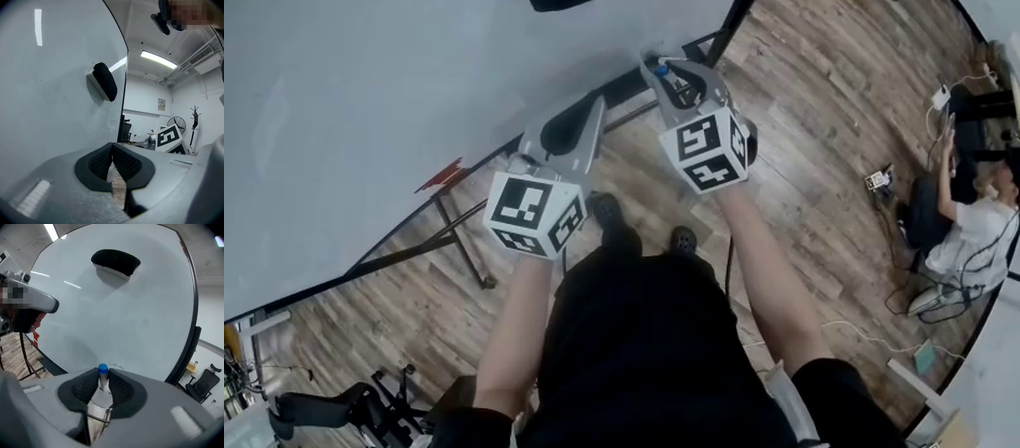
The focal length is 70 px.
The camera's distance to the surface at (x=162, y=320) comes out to 13.8 centimeters.
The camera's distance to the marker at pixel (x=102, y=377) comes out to 10.5 centimeters.
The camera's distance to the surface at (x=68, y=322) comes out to 17.8 centimeters.
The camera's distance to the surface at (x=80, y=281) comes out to 15.0 centimeters.
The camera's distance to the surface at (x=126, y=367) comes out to 17.5 centimeters.
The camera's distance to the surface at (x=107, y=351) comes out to 17.5 centimeters.
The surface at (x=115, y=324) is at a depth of 15.8 centimeters.
